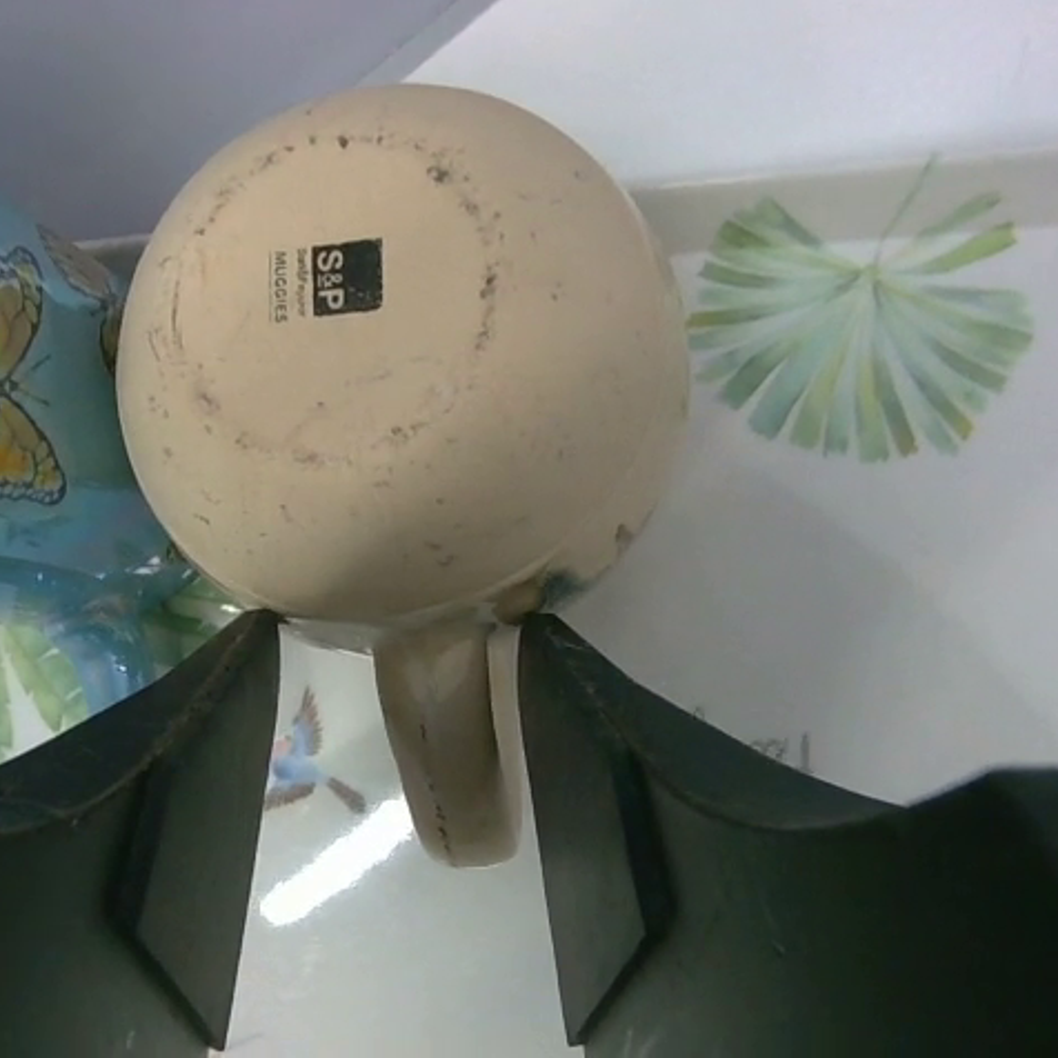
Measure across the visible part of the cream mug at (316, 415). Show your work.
True size ≈ 8.2 cm
Endpoints: (121, 334), (628, 546)
Size in the image = sqrt((628 - 121)^2 + (546 - 334)^2) = 550 px
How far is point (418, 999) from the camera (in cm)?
19.4
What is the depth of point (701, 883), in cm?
5.9
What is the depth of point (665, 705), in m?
0.100
